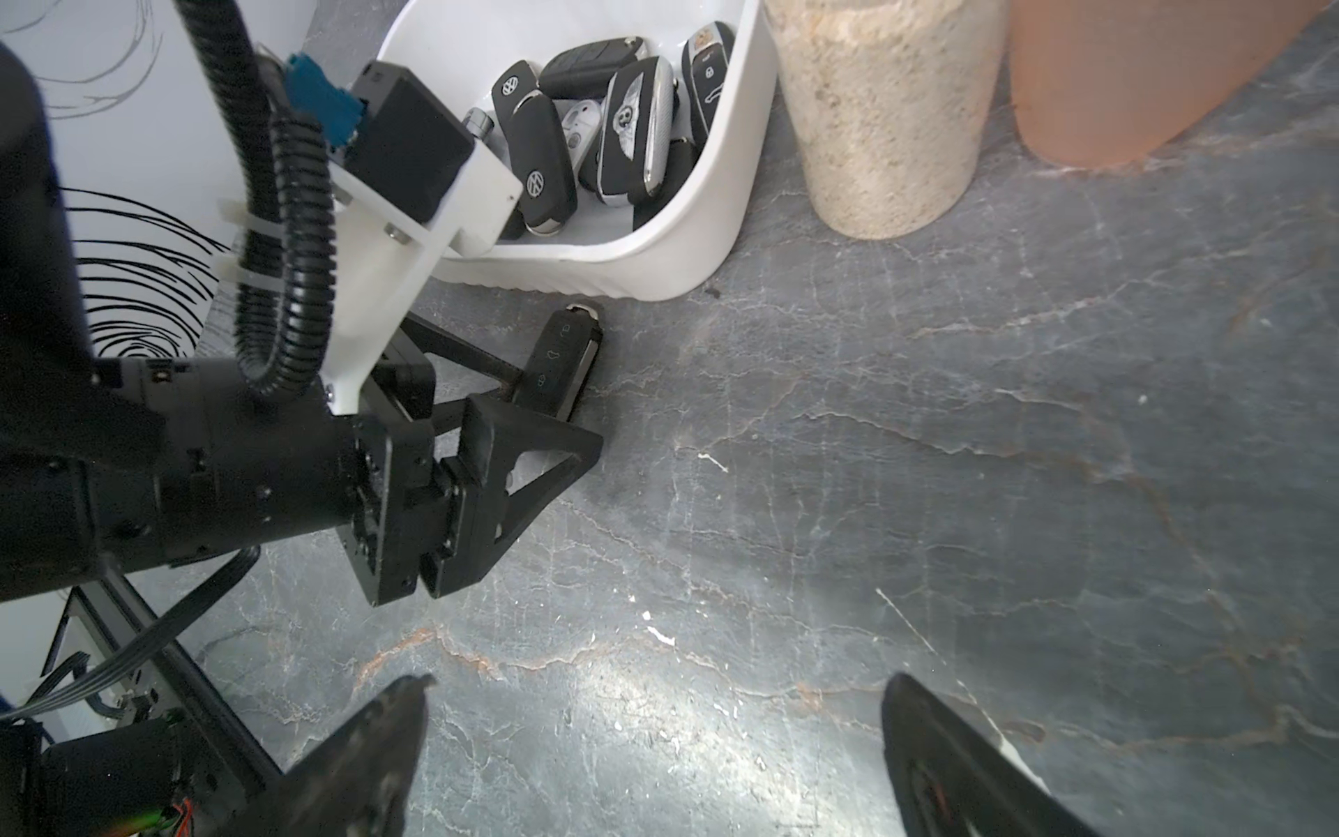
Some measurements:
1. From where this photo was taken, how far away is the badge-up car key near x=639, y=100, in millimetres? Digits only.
227
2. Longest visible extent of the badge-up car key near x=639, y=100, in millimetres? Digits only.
70
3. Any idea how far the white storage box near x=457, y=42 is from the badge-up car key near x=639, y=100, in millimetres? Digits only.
158
